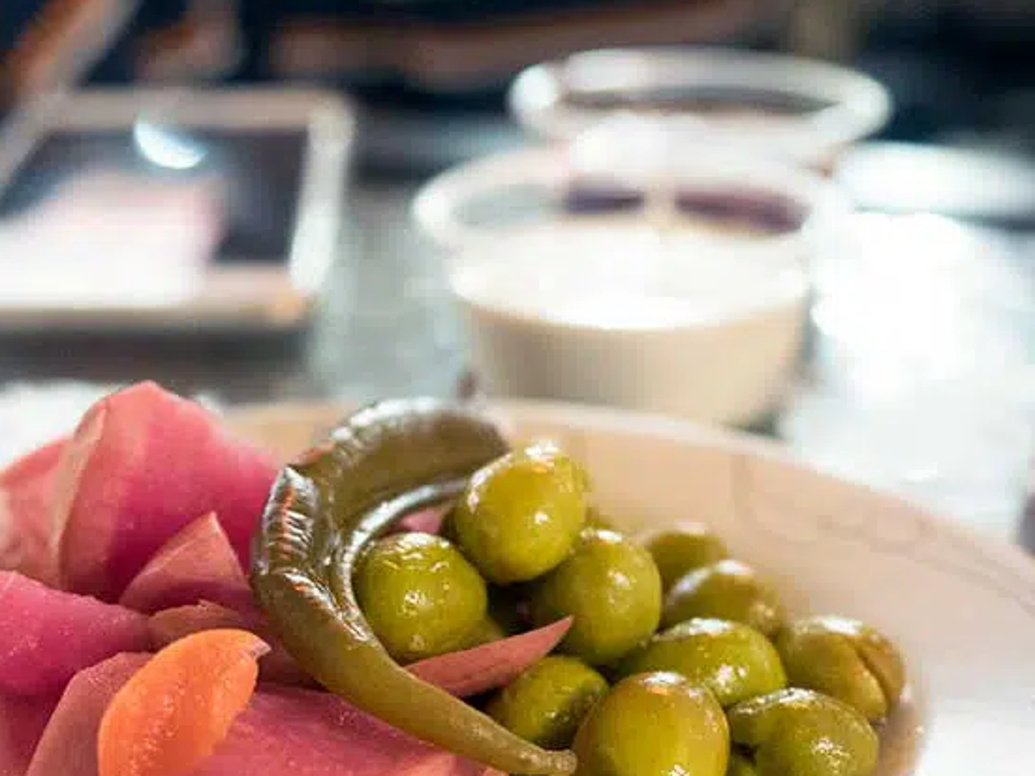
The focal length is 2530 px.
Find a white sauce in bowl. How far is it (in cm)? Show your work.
Location: (630, 275)
Edge pixels: (453, 275), (806, 279)
Span in the image = √((806 − 453)² + (279 − 275)²) = 353 px
Physical span ≈ 6.9 cm
Depth = focal length × physical span ÷ span in the image = 2530 × 6.9 ÷ 353 = 49.5 cm
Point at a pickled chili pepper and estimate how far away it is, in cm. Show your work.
Location: (331, 547)
Edge pixels: (346, 423), (417, 739)
Span in the image = √((417 − 346)² + (739 − 423)²) = 324 px
Physical span ≈ 4.4 cm
Depth = focal length × physical span ÷ span in the image = 2530 × 4.4 ÷ 324 = 34.4 cm
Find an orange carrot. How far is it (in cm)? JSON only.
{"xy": [171, 724], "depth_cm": 31.7}
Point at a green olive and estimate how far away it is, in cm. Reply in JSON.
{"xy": [656, 754], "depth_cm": 32.9}
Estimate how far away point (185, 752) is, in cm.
31.5
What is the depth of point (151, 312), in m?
0.52
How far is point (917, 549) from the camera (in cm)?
38.4
